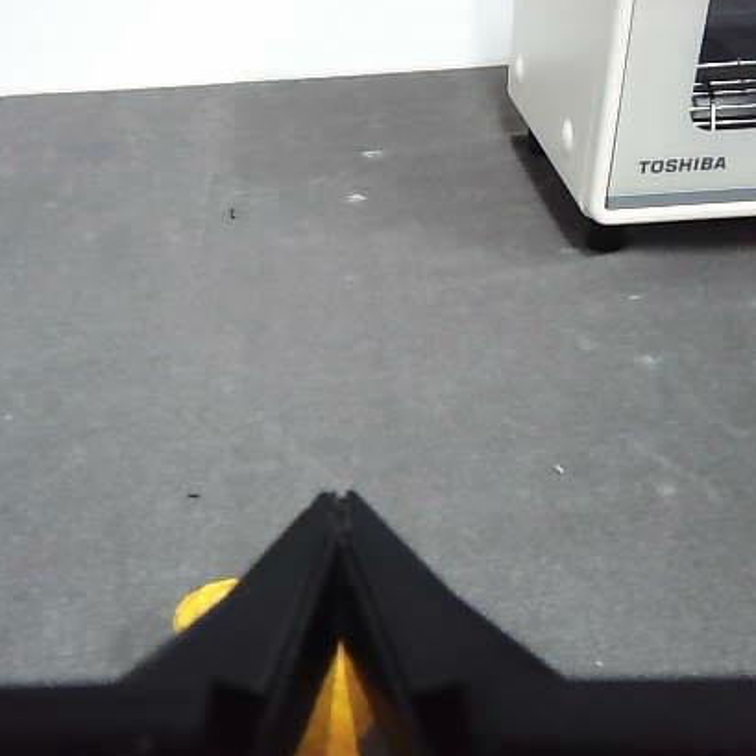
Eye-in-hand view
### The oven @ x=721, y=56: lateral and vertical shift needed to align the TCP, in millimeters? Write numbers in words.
one hundred sixty-five millimetres right, then sixty-three millimetres up

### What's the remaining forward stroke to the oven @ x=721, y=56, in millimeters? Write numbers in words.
two hundred eighty-two millimetres

